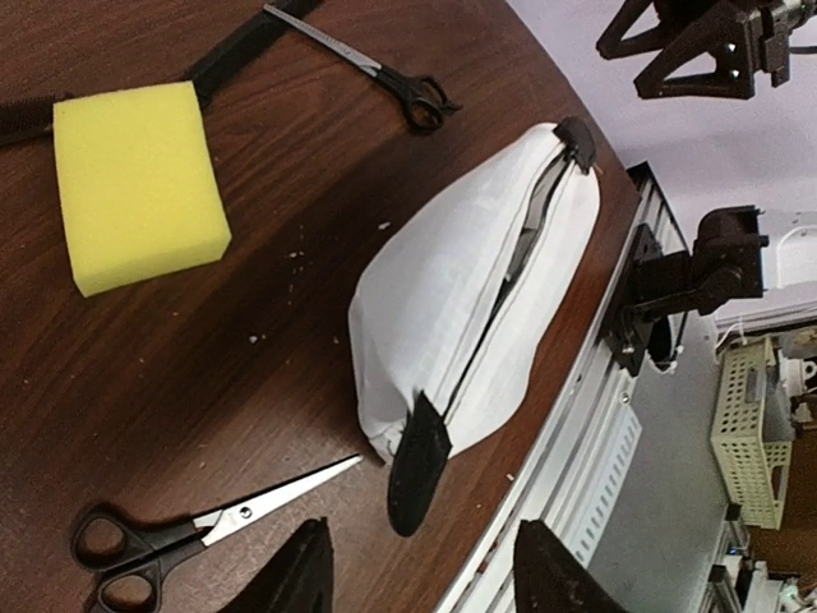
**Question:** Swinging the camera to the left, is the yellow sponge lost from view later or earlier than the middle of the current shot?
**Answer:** Later.

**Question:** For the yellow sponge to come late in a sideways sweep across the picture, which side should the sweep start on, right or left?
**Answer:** Right.

